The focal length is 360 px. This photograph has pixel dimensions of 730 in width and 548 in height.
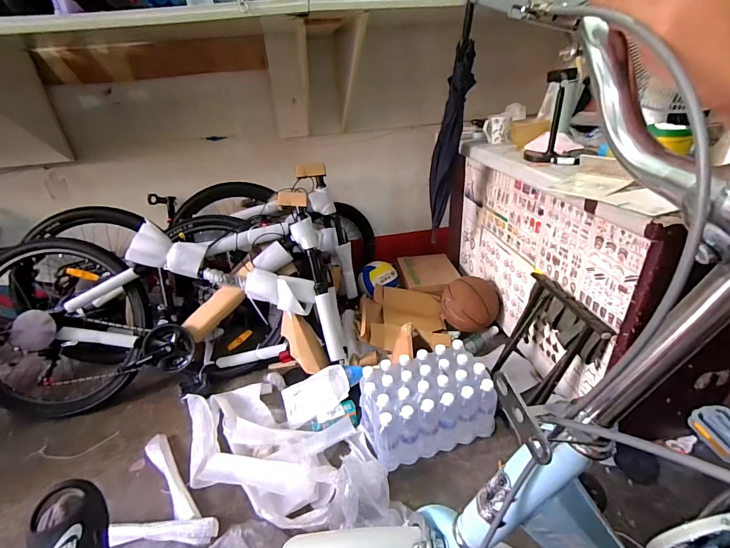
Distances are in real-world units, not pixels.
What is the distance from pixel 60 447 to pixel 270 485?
75.0 cm

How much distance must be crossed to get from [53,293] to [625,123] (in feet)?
6.297

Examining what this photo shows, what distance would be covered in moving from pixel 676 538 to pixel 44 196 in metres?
2.337

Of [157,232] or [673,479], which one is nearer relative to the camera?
[673,479]

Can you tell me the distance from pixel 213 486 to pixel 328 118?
60.67 inches

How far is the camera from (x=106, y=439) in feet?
3.933

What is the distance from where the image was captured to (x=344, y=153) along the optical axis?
1869 millimetres

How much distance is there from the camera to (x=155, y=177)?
5.442ft

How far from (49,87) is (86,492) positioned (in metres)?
1.559

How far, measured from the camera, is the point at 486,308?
4.749 ft

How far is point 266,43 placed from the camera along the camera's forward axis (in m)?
1.484

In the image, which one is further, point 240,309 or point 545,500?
point 240,309

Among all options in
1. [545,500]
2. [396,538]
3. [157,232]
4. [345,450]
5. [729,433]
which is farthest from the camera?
[157,232]

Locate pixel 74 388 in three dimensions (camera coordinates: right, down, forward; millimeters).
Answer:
(-1057, 416, 1313)

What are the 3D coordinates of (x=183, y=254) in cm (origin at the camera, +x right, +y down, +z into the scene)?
(-67.5, -7.4, 134.6)

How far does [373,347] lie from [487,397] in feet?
1.747

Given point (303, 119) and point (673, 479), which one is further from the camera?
point (303, 119)

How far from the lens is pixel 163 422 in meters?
1.265

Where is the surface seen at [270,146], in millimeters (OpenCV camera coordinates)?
(-455, -613, 1742)

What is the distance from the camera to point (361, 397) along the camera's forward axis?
42.28 inches

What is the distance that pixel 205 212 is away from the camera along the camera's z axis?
164.6 cm

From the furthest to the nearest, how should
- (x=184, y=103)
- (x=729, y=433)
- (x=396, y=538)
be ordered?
(x=184, y=103) → (x=729, y=433) → (x=396, y=538)

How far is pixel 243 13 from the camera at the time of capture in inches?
37.77
